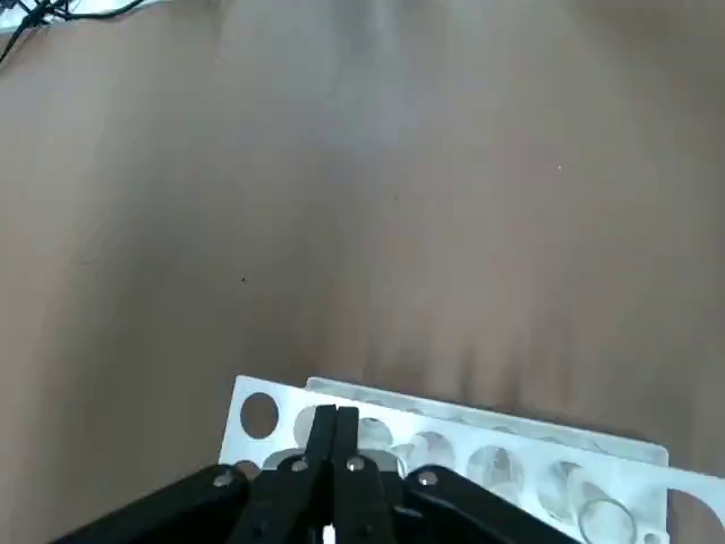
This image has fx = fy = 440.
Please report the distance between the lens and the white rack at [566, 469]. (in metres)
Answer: Looks like 0.18 metres.
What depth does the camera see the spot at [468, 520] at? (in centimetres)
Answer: Estimated at 9 centimetres.
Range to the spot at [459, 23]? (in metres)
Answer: Looks like 0.34 metres.
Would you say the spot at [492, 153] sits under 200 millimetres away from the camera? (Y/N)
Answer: N.
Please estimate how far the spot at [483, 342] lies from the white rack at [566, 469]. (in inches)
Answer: 4 inches
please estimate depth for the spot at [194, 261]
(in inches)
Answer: Roughly 15 inches from the viewpoint.
